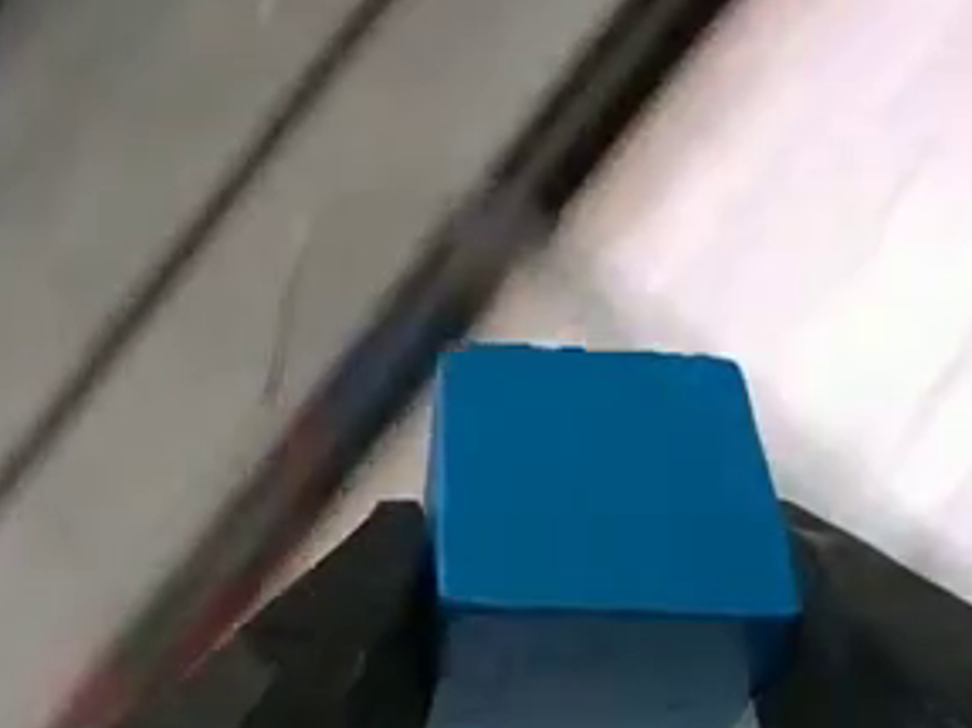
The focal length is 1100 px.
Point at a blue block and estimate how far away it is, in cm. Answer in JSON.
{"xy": [604, 519], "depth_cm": 9.0}
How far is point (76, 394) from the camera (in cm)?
174.2
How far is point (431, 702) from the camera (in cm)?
9.5
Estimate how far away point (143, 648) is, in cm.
32.6
